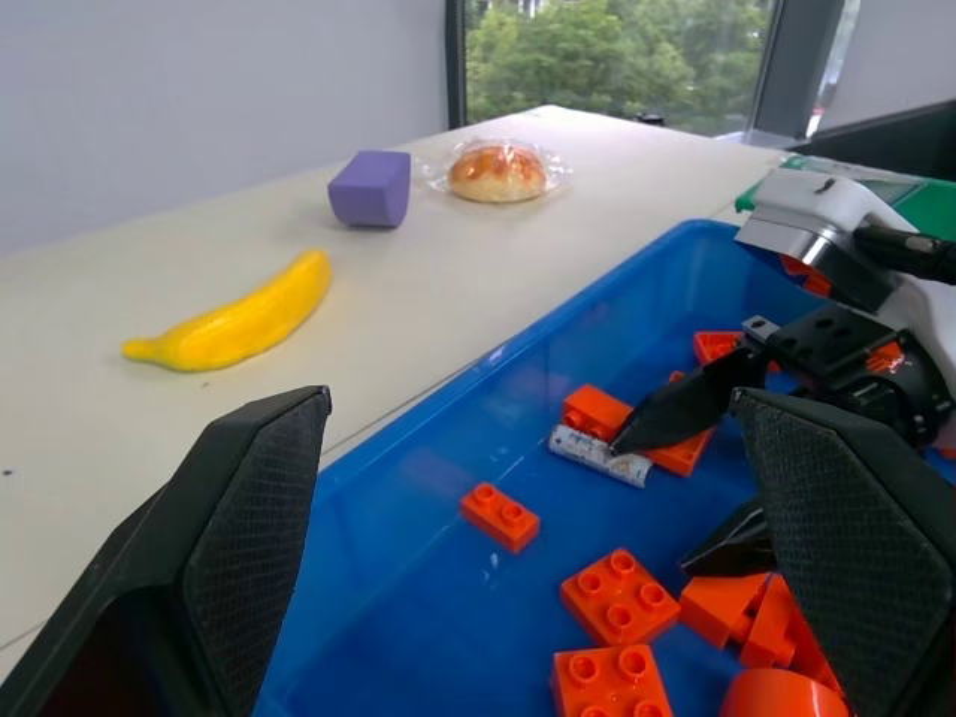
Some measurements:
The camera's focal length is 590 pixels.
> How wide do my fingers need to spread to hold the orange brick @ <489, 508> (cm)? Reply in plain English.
The true width of the orange brick @ <489, 508> is 1.6 centimetres.
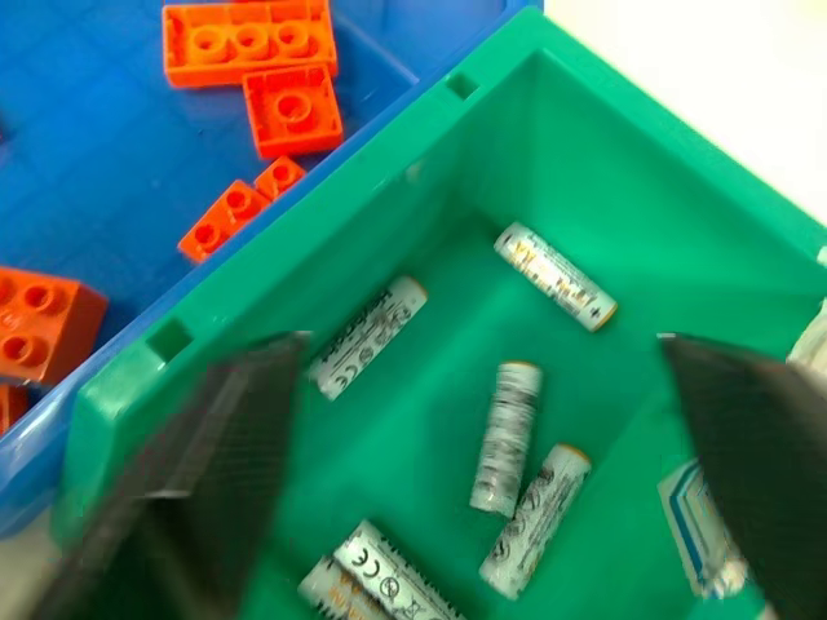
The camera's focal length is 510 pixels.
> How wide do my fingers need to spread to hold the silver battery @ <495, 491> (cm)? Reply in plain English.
The true width of the silver battery @ <495, 491> is 1.5 centimetres.
